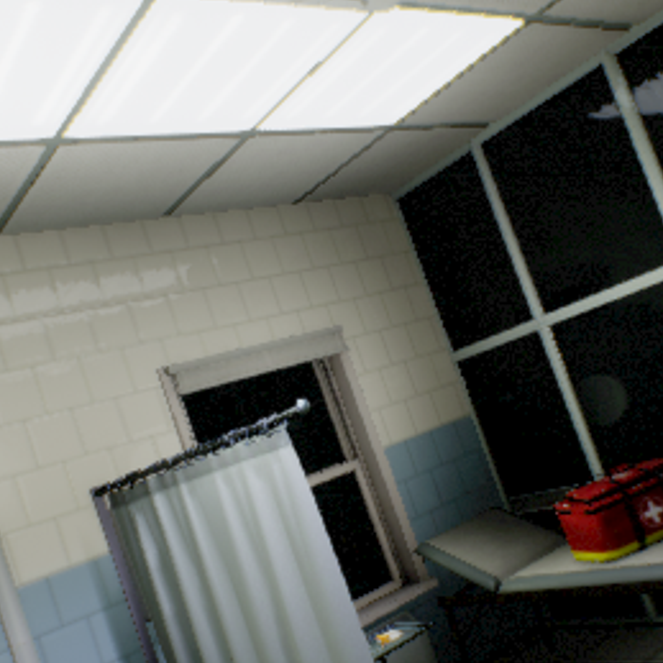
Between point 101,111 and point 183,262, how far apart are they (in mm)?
1583

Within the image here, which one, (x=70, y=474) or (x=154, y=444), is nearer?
(x=70, y=474)

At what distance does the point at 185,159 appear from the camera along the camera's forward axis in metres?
4.05

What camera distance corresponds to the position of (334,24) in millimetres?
3298

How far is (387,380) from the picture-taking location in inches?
215

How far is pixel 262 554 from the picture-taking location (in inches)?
113

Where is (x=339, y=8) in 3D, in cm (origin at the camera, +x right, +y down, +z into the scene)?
(2, -117, 309)

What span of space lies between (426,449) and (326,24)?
3.03 meters

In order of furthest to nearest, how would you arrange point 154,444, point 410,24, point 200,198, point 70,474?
point 200,198 → point 154,444 → point 70,474 → point 410,24

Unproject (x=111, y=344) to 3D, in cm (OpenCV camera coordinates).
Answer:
(-119, 8, 433)

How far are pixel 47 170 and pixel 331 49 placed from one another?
1.33m

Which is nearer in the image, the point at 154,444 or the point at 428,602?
the point at 154,444

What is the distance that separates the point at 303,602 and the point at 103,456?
5.74ft

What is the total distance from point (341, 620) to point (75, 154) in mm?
2257

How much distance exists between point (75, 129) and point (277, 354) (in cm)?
197

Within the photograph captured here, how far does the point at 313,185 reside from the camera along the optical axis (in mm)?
5185

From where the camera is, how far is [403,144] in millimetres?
5047

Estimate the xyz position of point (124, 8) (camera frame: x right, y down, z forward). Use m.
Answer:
(-0.68, -1.03, 2.68)

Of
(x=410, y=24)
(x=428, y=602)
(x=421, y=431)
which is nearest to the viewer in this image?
(x=410, y=24)

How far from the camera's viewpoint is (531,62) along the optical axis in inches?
177

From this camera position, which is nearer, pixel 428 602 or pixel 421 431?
pixel 428 602

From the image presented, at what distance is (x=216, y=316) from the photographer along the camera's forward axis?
480 cm

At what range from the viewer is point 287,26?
318cm
